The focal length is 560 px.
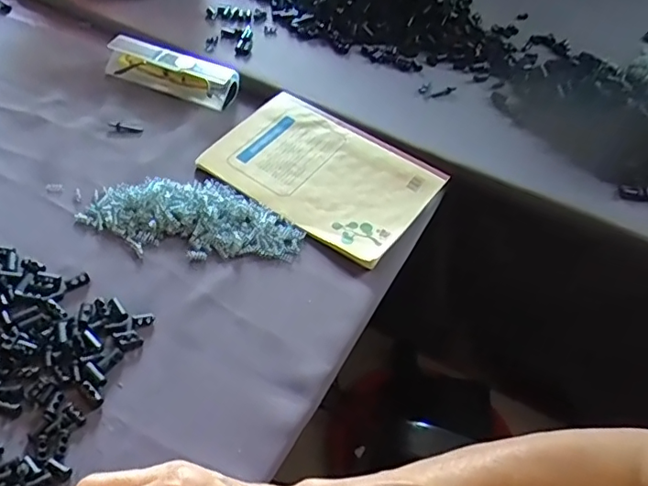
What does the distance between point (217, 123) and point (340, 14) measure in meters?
0.269

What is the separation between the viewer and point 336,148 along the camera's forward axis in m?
0.573

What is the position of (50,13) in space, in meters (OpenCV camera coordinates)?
(-0.376, -0.316, 0.743)

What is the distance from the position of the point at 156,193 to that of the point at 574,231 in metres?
0.405

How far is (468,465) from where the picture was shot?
0.331 m

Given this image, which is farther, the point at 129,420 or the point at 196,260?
the point at 196,260

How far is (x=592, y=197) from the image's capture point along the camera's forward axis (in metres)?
0.613

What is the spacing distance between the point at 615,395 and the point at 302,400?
519mm

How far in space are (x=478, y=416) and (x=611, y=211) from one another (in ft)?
1.155

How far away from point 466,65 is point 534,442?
21.61 inches

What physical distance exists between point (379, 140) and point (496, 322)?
11.83 inches

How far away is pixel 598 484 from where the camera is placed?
0.324 metres

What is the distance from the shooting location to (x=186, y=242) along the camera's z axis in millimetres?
471

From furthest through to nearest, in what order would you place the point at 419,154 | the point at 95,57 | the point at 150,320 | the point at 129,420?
1. the point at 95,57
2. the point at 419,154
3. the point at 150,320
4. the point at 129,420

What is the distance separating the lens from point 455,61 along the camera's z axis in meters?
0.755

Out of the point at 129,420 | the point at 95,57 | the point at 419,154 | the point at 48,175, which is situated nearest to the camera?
the point at 129,420

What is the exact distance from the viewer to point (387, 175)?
21.55 inches

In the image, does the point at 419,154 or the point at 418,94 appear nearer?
the point at 419,154

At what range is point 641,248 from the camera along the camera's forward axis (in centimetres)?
54.5

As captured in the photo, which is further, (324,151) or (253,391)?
(324,151)

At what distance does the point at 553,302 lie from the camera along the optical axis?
0.661 m

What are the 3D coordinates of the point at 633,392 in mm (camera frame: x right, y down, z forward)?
(380, 183, 707)

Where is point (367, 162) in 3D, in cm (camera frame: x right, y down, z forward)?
(4.4, -8.1, 56.4)
